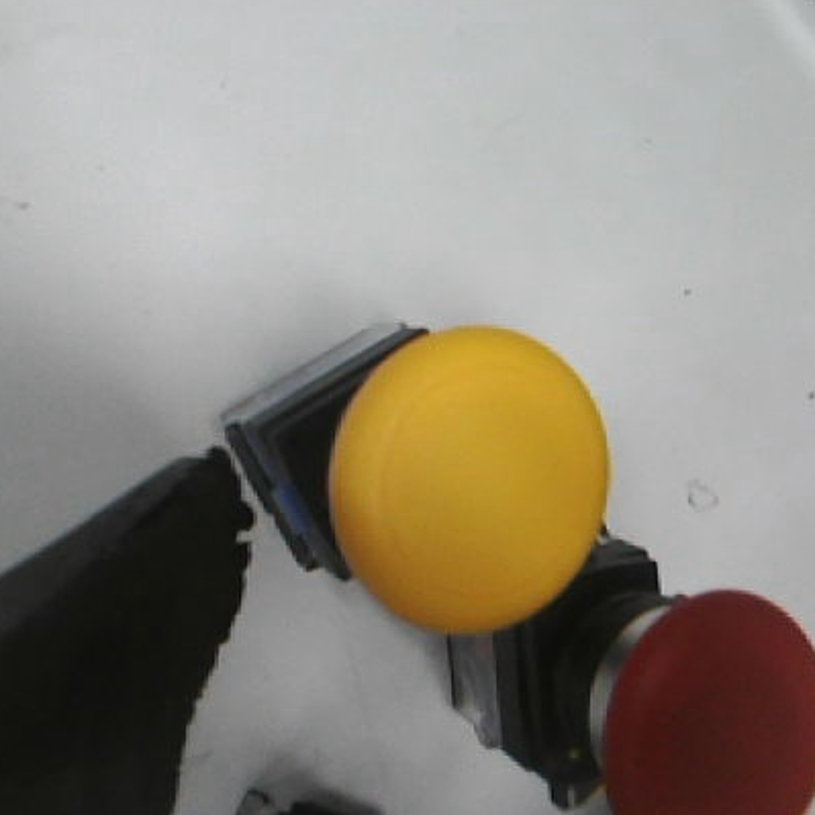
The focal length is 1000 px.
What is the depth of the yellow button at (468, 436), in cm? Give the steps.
Physical size ≈ 3.9 cm
Edges: (468, 327), (468, 632)
Size in the image = 632 - 327 = 305 px
Depth = focal length · physical size / size in the image = 1000 · 3.9 / 305 = 12.8 cm
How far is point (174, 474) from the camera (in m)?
0.10
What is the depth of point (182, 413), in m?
0.18
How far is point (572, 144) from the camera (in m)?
0.22
